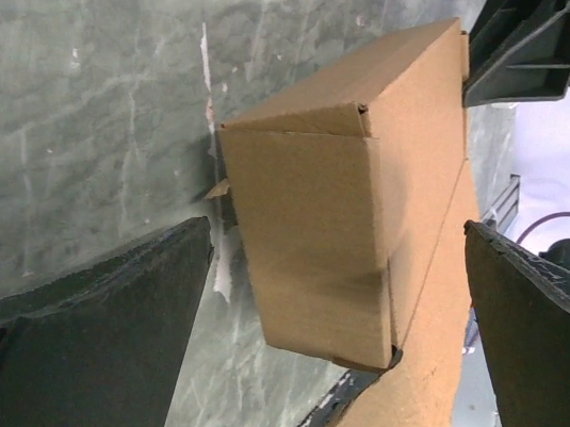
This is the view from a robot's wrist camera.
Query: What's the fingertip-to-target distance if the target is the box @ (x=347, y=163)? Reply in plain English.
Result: The distance separating the box @ (x=347, y=163) from the fingertips is 0.026 m.
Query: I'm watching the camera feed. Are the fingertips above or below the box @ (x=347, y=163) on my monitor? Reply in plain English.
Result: The fingertips appear below the box @ (x=347, y=163) in the frame.
